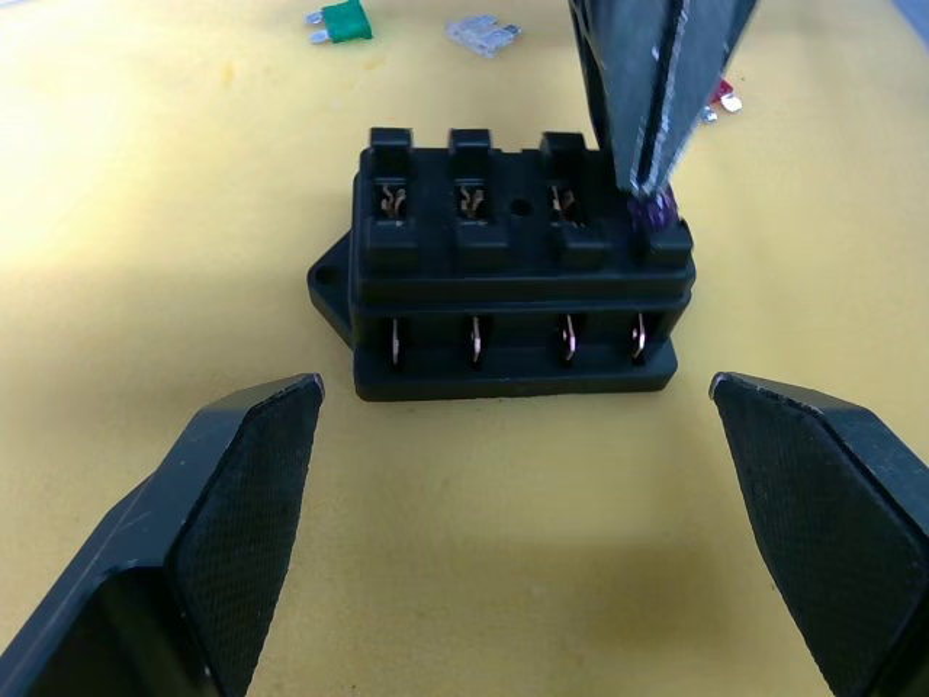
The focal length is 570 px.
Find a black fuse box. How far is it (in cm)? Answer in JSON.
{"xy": [491, 272], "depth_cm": 10.1}
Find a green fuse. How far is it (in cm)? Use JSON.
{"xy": [346, 22], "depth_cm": 17.9}
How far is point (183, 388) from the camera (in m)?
0.121
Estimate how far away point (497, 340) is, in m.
0.111
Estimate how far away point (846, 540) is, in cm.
6.7
